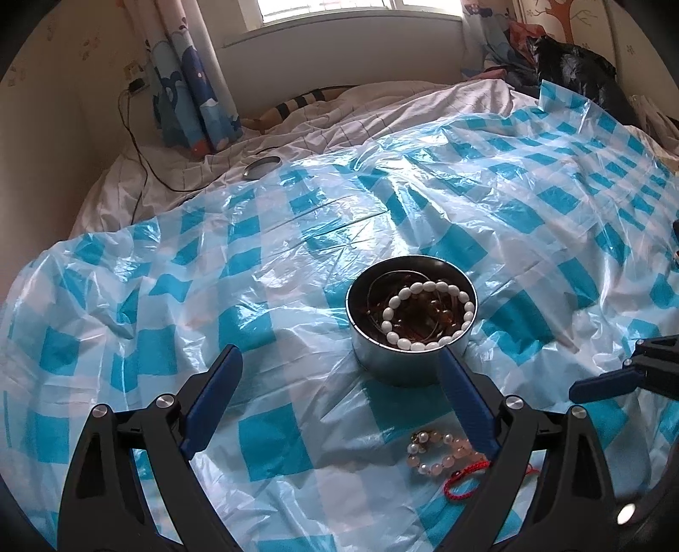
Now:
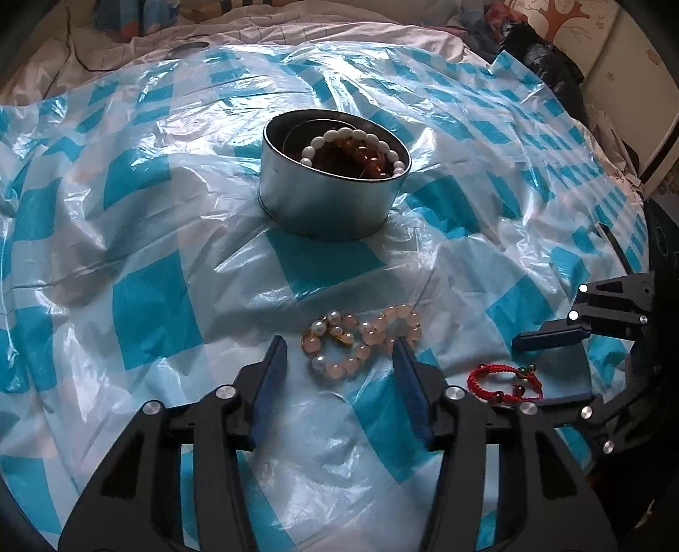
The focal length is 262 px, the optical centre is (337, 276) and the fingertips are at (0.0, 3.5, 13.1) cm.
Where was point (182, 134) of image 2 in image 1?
[278, 286]
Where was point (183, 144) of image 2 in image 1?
[281, 297]
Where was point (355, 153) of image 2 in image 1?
[428, 307]
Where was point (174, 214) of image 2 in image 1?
[284, 371]
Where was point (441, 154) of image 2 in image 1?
[512, 266]
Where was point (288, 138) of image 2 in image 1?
[370, 292]
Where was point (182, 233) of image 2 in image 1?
[293, 390]
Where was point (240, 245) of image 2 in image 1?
[340, 399]
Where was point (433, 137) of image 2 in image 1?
[504, 246]
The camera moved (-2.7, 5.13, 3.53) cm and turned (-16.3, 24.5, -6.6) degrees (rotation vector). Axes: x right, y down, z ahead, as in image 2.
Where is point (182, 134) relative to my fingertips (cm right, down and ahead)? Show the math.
Match in image 1: (278, 286)
Lens distortion: too large to triangulate
Depth by eye ≈ 17.2 cm
Right of the camera ≈ -13.3 cm
Down from the camera ≈ -12.2 cm
Offset = (right, down, depth) - fingertips = (-13.3, -12.2, 17.2) - (0.0, 3.5, 13.1) = (-13.3, -15.7, 4.1) cm
Between the fingers? no
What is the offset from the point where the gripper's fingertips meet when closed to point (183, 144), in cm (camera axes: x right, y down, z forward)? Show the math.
Match in image 1: (281, 297)
Lens distortion: too large to triangulate
Depth by eye ≈ 16.7 cm
Right of the camera ≈ -12.5 cm
Down from the camera ≈ -10.8 cm
Offset = (right, down, depth) - fingertips = (-12.5, -10.8, 16.7) - (0.0, 3.5, 13.1) = (-12.5, -14.3, 3.6) cm
Between the fingers? no
